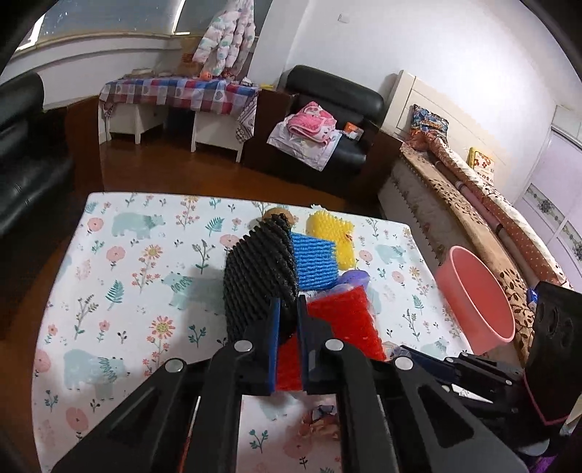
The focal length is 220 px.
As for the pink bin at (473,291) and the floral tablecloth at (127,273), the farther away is the pink bin.
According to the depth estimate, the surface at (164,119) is 152.5 centimetres from the camera.
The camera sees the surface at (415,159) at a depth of 112.2 centimetres.
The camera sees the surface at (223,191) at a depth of 117.9 centimetres.
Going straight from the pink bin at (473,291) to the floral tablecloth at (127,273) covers 61.7 centimetres.
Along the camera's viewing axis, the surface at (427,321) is 24.6 centimetres out.
